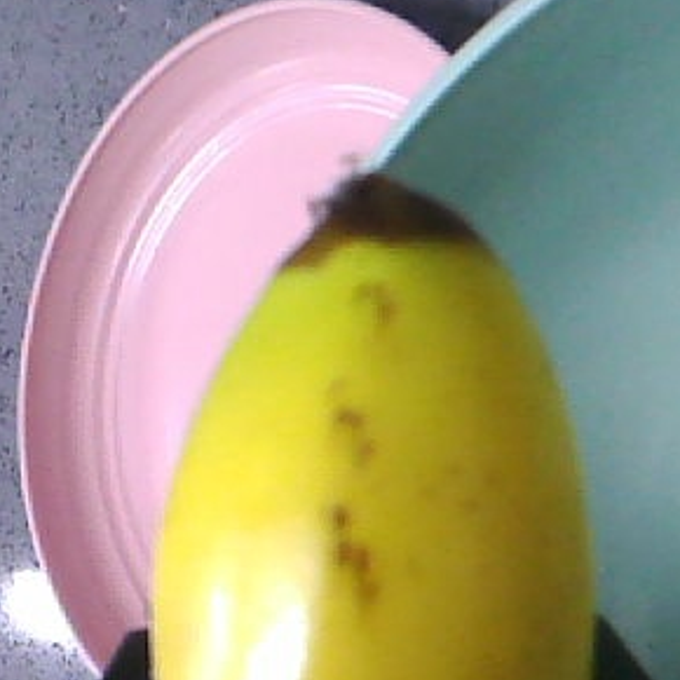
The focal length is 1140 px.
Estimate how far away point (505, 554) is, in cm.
8.1
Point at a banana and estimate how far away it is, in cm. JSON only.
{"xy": [374, 615], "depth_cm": 7.8}
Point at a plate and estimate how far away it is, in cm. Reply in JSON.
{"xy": [191, 193], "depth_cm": 35.5}
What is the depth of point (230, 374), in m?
0.091
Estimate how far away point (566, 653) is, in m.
0.085
